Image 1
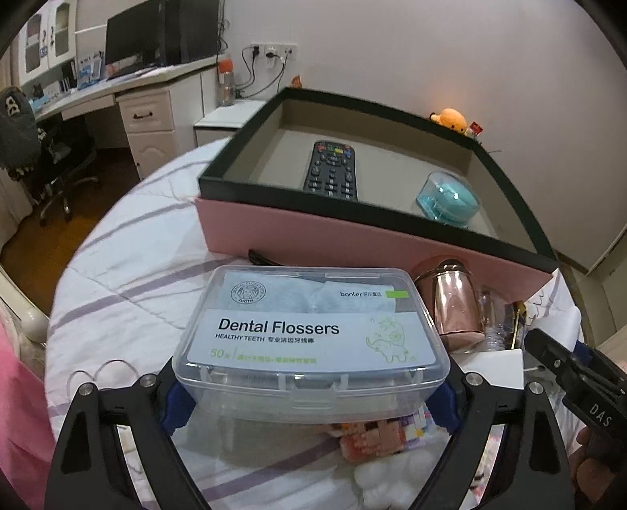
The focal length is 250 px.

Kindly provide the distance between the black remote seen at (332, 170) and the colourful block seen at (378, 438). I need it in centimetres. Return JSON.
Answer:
{"value_cm": 19.8}
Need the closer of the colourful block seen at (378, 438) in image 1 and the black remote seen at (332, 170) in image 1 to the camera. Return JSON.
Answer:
{"value": "colourful block"}
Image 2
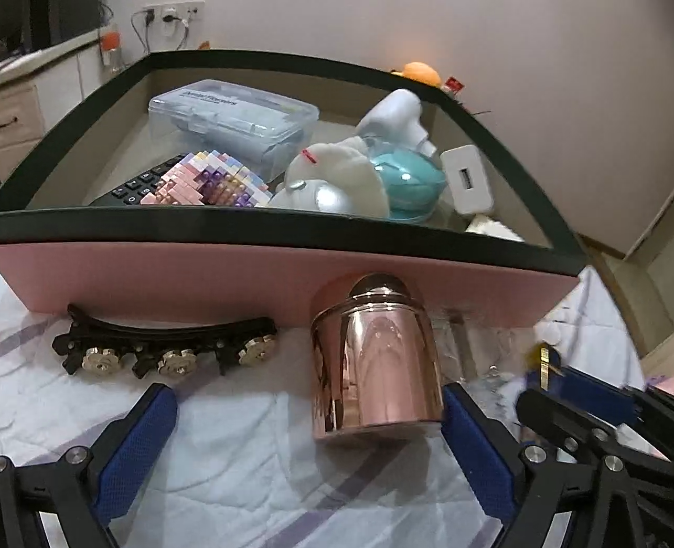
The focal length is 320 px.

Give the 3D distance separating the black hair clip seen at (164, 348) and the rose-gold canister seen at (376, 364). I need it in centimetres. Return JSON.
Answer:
{"value_cm": 7.5}
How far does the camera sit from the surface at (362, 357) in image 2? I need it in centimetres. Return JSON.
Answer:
{"value_cm": 9.7}
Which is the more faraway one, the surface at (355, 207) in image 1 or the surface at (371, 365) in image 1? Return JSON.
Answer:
{"value": "surface at (355, 207) in image 1"}
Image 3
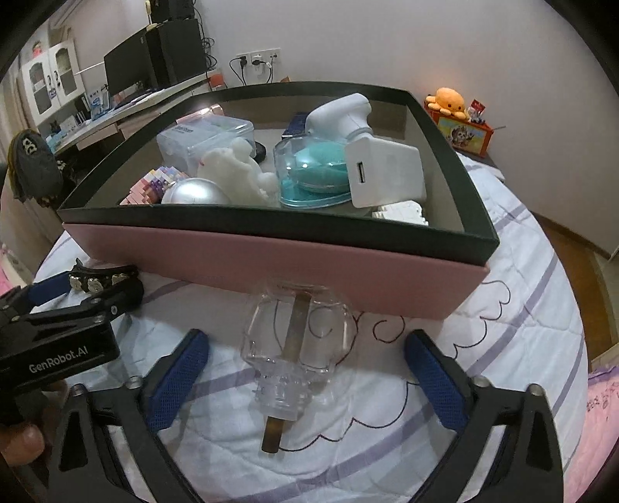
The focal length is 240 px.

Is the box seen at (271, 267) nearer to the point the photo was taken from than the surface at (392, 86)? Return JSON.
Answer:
{"value": true}
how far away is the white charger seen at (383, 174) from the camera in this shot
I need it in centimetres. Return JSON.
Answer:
{"value_cm": 12.0}
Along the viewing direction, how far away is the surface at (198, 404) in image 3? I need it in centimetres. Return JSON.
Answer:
{"value_cm": 9.1}
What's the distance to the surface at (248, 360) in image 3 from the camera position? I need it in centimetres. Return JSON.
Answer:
{"value_cm": 10.1}
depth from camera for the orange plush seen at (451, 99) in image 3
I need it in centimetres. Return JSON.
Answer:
{"value_cm": 69.1}
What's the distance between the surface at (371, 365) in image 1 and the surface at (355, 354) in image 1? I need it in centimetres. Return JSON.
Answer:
{"value_cm": 0.6}
